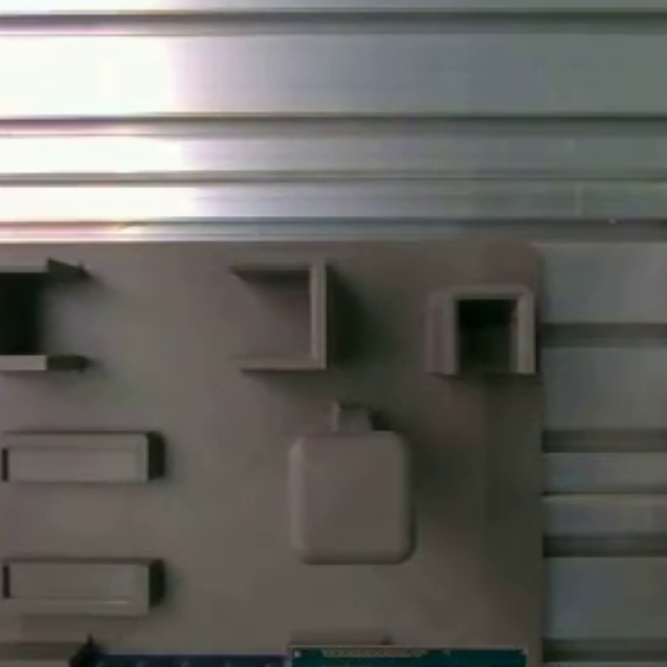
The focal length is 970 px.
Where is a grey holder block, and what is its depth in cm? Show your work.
Location: (485, 322)
Edges: (429, 331), (534, 331)
Size in the image = 534 - 429 = 105 px
True size: about 3.5 cm
Distance = focal length * true size / size in the image = 970 * 3.5 / 105 = 32.3 cm
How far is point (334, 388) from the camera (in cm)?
36.1
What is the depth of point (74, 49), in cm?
36.9
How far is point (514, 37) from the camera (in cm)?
36.7
